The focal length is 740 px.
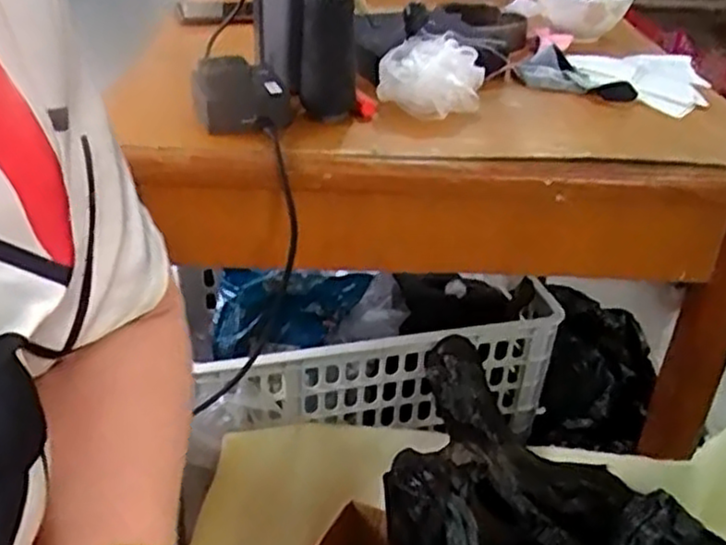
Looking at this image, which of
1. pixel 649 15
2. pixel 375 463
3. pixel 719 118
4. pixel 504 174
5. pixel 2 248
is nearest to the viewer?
pixel 2 248

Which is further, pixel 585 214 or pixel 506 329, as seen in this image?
pixel 506 329

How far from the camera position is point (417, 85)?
2.120 feet

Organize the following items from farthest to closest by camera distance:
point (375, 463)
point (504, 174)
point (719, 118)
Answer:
point (375, 463), point (719, 118), point (504, 174)

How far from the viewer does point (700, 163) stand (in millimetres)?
591

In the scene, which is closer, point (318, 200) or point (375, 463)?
point (318, 200)

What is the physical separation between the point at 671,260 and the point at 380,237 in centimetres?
25.6

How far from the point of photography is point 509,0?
110.9cm

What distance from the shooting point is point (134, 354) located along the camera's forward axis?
1.160ft

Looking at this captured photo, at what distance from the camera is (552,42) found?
85.3 cm

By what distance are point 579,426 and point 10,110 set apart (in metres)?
0.88

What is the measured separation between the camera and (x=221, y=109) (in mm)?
608

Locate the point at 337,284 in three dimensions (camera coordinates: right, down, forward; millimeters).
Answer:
(-32, 16, 946)

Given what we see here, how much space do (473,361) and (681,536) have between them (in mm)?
287

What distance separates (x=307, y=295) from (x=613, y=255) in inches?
16.65

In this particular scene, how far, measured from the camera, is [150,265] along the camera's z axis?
36.2 centimetres

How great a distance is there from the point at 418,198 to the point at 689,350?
0.32m

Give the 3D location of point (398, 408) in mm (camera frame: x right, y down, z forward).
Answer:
(46, 177, 963)

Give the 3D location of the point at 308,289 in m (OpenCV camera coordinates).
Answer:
(-0.068, 0.022, 0.932)

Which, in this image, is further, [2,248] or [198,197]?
[198,197]

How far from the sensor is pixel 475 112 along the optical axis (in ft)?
2.24

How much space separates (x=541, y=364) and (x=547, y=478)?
0.603 ft

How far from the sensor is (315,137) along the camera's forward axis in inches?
24.21
